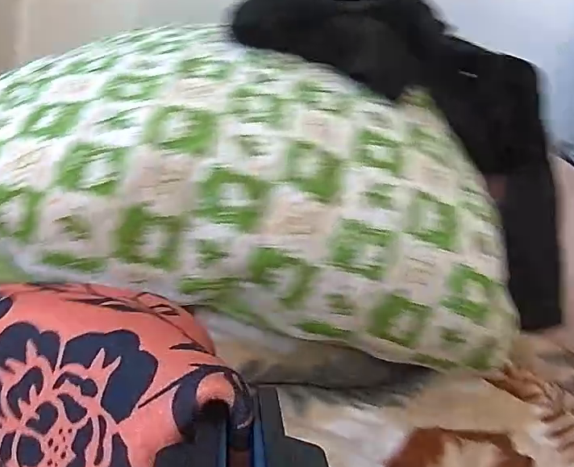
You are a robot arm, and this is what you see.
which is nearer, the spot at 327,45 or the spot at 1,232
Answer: spot at 1,232
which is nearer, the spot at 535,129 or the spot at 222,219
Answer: spot at 222,219
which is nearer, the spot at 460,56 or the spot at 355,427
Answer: spot at 355,427
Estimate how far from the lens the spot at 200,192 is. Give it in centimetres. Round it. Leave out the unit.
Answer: 32
